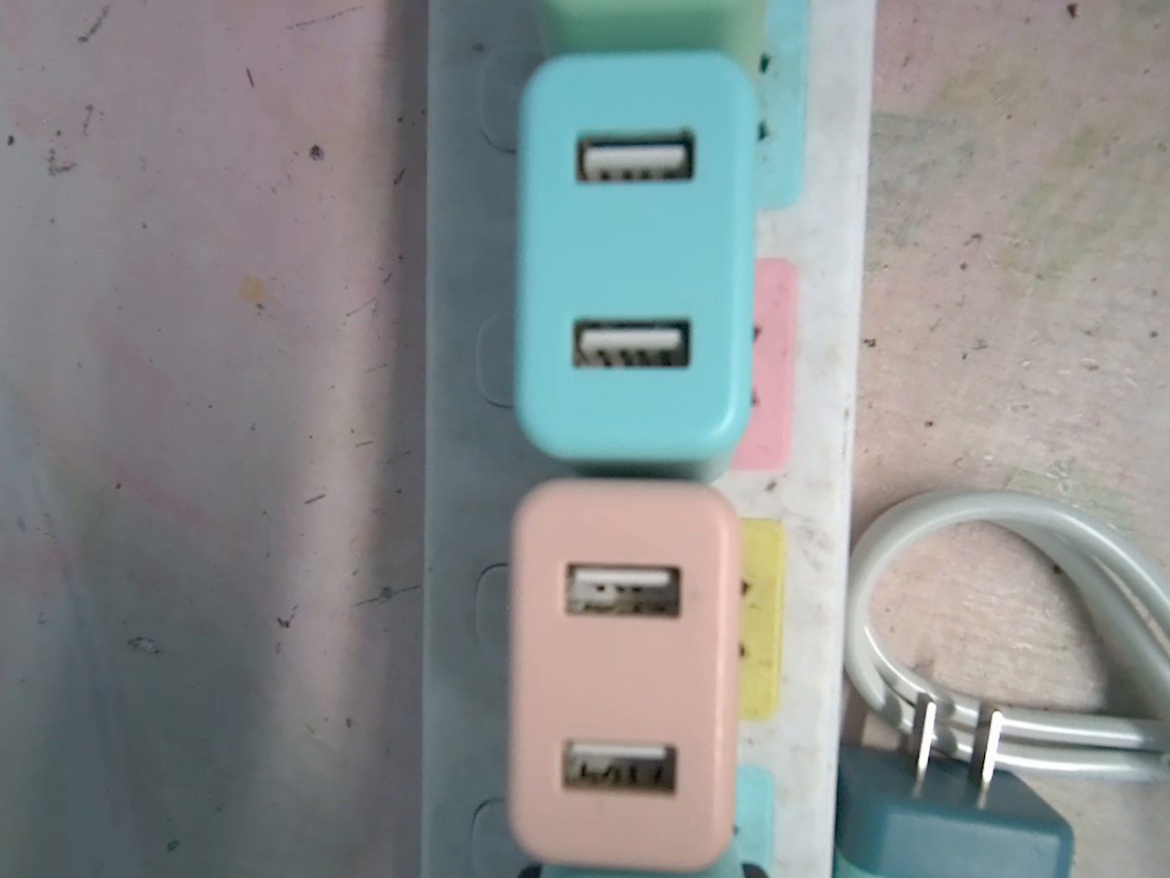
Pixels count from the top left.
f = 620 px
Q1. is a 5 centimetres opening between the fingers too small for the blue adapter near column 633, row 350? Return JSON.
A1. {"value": false}

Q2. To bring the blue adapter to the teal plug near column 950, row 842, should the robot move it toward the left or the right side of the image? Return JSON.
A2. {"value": "right"}

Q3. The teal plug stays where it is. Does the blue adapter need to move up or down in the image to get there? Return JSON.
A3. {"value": "down"}

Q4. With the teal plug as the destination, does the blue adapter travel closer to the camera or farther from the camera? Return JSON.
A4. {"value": "farther"}

